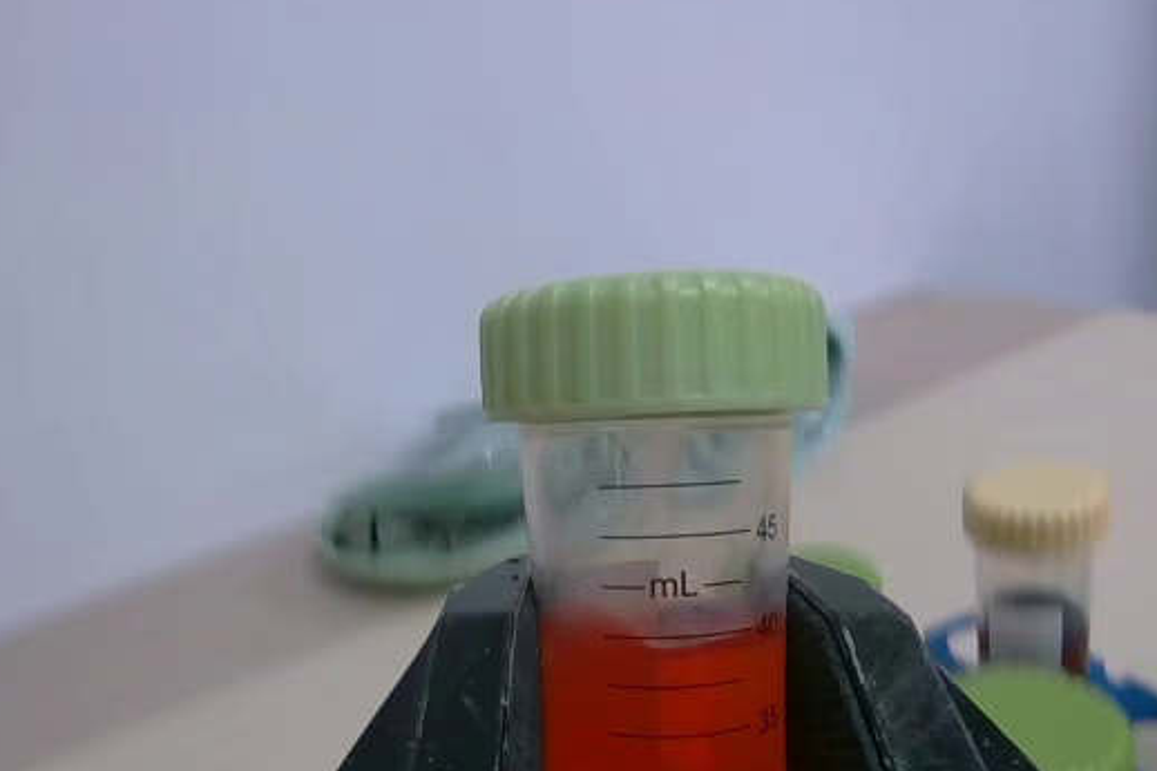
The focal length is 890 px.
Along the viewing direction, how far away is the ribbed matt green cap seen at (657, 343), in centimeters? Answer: 7.3 cm
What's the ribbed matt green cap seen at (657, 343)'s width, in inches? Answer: 0.5 in
